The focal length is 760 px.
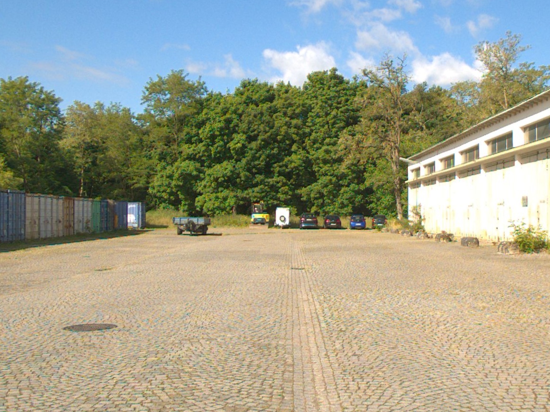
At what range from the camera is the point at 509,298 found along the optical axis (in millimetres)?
13104

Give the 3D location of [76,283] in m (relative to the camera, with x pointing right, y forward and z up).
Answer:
(-5.12, 19.98, -1.91)

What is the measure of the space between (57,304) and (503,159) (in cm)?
2569

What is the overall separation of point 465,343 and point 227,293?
24.8ft

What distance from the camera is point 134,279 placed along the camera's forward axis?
67.9 ft

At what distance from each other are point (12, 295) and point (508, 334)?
11541 mm

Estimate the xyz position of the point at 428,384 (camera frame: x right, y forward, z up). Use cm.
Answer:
(141, 694, -156)

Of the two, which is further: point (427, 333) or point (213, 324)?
point (213, 324)

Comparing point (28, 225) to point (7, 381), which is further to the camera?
point (28, 225)

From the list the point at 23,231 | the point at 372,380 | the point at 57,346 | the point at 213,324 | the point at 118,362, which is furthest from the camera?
the point at 23,231

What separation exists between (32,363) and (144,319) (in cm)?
349

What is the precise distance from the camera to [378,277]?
745 inches

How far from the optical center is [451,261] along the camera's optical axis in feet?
78.8

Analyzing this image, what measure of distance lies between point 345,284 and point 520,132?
17.7 meters

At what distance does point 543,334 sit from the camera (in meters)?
9.06

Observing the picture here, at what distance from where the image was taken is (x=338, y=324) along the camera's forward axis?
1098 cm

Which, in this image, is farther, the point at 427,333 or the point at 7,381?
the point at 427,333

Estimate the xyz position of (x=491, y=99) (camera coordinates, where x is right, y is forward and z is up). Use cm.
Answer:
(1937, 6747, 910)

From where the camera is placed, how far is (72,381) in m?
7.32

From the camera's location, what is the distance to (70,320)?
11939 mm

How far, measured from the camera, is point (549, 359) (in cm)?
767

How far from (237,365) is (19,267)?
1940 cm

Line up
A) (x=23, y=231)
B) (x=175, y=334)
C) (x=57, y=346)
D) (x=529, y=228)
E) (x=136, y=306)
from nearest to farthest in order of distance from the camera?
1. (x=57, y=346)
2. (x=175, y=334)
3. (x=136, y=306)
4. (x=529, y=228)
5. (x=23, y=231)
